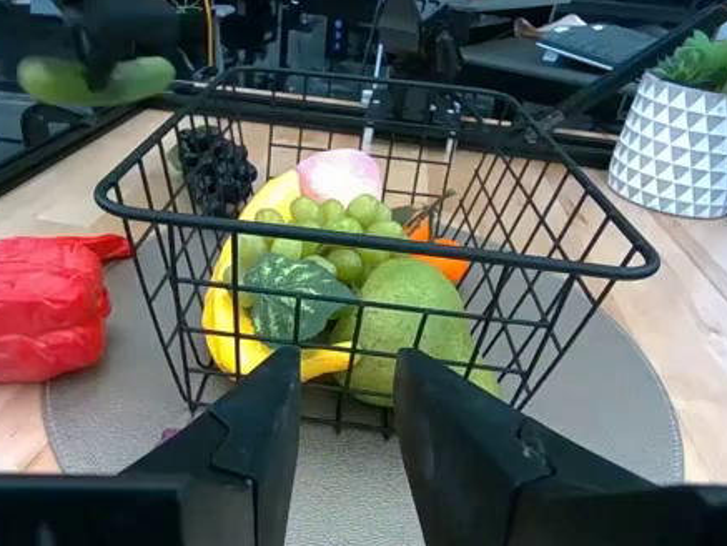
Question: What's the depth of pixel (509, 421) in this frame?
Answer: It's 0.075 m away.

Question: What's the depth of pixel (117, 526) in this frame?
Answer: It's 0.033 m away.

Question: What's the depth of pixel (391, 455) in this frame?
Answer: It's 0.282 m away.

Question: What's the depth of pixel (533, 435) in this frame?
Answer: It's 0.071 m away.

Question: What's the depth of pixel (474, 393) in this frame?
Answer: It's 0.084 m away.

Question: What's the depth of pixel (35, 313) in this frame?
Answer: It's 0.260 m away.

